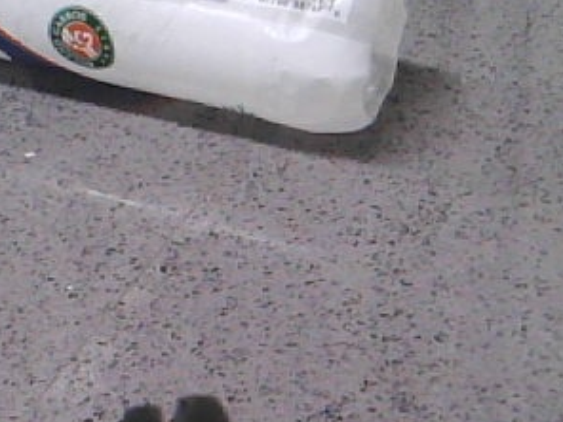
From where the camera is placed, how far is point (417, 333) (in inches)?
12.10

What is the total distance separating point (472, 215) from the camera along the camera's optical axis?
1.145 feet

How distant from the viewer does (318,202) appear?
35.3 cm

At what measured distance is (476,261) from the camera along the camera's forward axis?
33.2 cm

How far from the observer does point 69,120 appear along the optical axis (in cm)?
39.0

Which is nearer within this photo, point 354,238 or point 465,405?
point 465,405

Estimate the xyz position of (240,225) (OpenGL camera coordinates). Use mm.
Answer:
(-15, -5, -344)

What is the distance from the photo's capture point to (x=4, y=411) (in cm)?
28.0

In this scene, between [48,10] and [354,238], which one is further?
[48,10]

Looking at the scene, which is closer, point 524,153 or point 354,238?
point 354,238

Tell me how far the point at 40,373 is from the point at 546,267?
0.567 ft

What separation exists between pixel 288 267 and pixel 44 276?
86mm

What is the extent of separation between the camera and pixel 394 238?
1.116 feet

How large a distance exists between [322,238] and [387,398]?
0.234 feet

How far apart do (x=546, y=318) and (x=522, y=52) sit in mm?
155

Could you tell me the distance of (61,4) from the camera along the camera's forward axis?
36.6 centimetres

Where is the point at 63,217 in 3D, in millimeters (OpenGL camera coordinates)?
(-82, -2, -345)

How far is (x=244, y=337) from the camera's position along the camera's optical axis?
304mm

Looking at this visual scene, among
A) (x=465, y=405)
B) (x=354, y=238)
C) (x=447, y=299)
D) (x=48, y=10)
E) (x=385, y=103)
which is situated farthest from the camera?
(x=385, y=103)

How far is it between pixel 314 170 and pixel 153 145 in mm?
67

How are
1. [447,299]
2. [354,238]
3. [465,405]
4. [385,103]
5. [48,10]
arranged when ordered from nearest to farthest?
[465,405] → [447,299] → [354,238] → [48,10] → [385,103]

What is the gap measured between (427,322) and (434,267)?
2.6 centimetres

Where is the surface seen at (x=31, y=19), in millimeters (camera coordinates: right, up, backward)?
(-101, 78, -373)
